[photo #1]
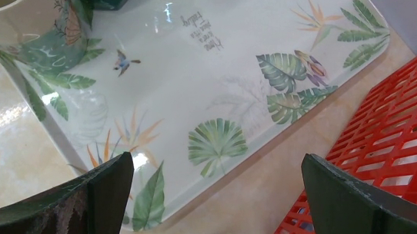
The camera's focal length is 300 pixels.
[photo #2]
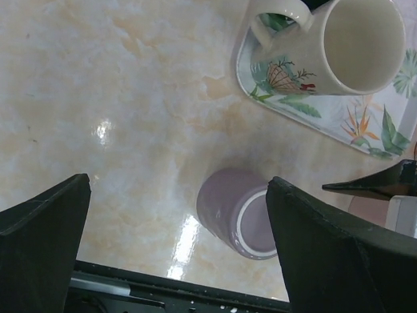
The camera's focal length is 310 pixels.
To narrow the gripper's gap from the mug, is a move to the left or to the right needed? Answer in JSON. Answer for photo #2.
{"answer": "right"}
